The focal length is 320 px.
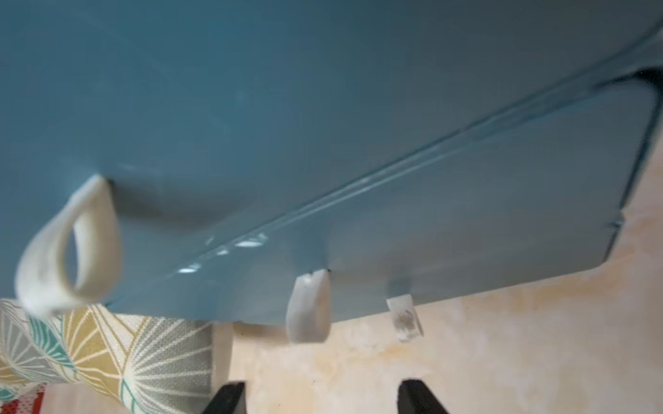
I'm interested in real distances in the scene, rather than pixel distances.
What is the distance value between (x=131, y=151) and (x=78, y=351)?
0.794 ft

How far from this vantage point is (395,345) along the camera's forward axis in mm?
209

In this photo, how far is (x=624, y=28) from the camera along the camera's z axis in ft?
0.157

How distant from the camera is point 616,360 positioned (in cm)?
15.0

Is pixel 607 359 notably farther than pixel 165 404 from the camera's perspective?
No

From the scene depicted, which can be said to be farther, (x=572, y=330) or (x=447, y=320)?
(x=447, y=320)

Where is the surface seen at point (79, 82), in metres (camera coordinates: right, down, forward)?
(-0.037, -0.017, 0.046)

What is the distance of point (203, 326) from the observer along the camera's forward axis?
0.203 metres

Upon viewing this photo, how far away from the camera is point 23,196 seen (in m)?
0.063

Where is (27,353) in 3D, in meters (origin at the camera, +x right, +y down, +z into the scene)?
(-0.298, 0.134, 0.290)

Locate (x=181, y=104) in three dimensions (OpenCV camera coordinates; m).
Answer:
(-0.024, -0.015, 0.050)

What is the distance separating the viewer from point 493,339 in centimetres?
18.0

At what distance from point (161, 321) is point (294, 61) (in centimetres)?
20.2

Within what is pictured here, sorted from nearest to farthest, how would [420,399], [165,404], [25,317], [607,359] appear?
1. [420,399]
2. [607,359]
3. [165,404]
4. [25,317]

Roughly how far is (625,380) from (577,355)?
0.71 inches

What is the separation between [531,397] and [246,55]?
196 mm

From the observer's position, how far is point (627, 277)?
0.157 m

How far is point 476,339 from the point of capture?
0.604ft

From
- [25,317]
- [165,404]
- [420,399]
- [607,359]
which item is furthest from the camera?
[25,317]

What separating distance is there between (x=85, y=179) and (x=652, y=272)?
22.0 cm

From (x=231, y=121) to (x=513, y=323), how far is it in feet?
0.605

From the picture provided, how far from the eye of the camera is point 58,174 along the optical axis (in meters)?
0.059

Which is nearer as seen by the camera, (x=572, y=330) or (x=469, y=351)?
(x=572, y=330)
